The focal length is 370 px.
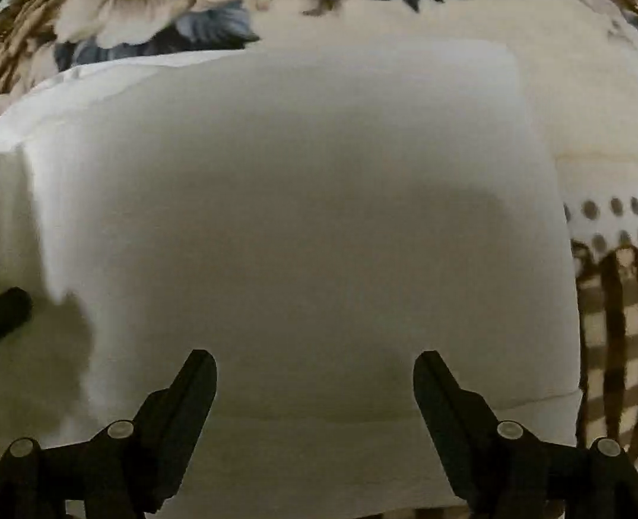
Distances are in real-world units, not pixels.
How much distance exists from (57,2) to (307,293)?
293mm

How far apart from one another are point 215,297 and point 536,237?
136 mm

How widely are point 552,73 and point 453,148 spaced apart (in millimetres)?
92

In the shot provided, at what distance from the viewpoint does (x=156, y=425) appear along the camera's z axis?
7.6cm

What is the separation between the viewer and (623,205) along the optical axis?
142mm

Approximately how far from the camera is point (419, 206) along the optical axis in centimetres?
14.1

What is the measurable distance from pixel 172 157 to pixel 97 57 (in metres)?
0.106

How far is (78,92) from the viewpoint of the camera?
0.149 m

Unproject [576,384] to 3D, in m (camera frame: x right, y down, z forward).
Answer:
(0.114, 0.056, 0.125)

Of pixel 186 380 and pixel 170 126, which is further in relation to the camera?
pixel 170 126

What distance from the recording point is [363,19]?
16.2 centimetres

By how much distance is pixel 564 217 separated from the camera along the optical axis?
0.138 meters

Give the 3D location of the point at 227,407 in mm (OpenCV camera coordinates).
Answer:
(-36, 58, 133)

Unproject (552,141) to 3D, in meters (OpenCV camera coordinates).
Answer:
(0.117, -0.058, 0.148)

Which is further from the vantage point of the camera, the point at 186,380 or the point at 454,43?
the point at 454,43

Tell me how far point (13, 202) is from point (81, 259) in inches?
2.55

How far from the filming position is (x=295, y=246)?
0.139 metres

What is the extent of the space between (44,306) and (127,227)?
6.2 centimetres

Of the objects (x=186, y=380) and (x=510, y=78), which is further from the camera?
(x=510, y=78)

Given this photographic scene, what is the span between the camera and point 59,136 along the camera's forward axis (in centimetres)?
14.8

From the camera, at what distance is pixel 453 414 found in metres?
0.082
